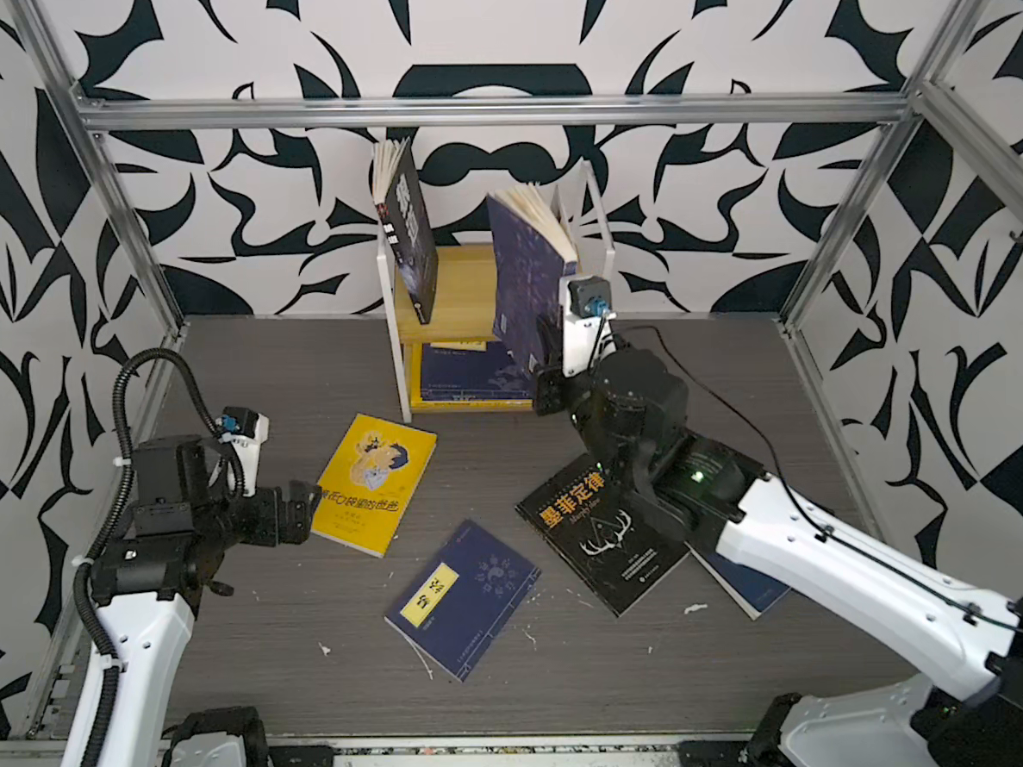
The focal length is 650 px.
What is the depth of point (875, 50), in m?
0.915
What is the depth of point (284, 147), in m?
1.023
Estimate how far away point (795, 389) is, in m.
1.170
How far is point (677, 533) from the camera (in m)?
0.521
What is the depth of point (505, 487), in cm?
99.8
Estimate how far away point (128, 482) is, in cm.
58.3
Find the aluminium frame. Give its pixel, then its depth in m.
(102, 115), 0.951 m
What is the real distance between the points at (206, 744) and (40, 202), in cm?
73.5
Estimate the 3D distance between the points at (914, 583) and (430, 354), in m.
0.746
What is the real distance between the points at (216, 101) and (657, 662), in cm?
99.8
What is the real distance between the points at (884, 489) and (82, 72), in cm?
135.6
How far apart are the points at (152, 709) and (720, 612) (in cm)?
71.7
